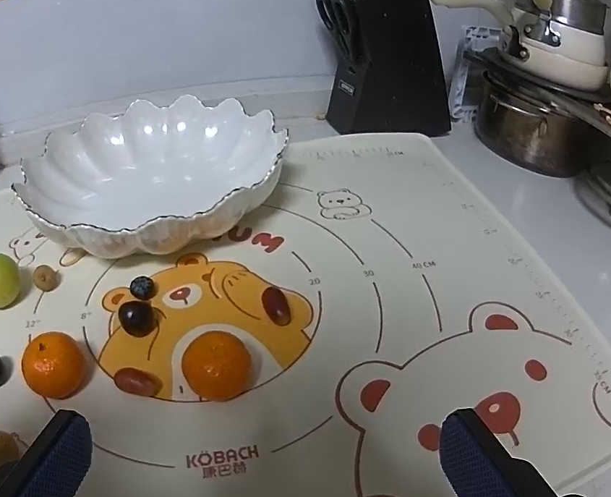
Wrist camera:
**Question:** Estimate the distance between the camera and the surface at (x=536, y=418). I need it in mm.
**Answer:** 276 mm

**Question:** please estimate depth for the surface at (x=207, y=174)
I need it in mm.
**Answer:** 498 mm

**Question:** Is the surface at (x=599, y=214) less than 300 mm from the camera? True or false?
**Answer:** false

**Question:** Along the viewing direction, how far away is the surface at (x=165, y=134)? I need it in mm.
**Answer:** 523 mm

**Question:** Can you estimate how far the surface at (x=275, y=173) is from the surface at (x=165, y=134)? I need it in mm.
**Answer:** 210 mm

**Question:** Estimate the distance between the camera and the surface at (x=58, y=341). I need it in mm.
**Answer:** 264 mm

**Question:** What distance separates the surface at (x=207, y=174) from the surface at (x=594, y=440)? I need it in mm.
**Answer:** 464 mm

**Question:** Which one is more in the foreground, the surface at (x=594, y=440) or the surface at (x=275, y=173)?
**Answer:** the surface at (x=594, y=440)

